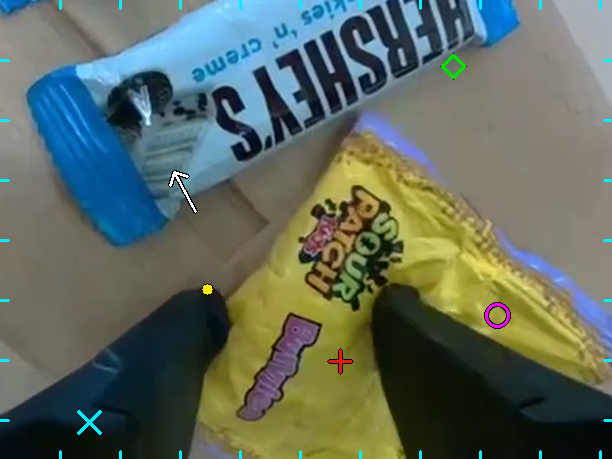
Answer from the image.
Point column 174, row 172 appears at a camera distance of 0.088 metres.
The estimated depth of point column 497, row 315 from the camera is 0.112 metres.
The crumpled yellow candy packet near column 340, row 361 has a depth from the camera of 0.101 metres.
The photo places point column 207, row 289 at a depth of 0.101 metres.
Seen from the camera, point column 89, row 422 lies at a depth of 0.052 metres.
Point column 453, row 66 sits 0.102 metres from the camera.
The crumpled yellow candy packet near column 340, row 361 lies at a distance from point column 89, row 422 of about 0.057 metres.
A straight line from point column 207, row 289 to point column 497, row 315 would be 0.061 metres long.
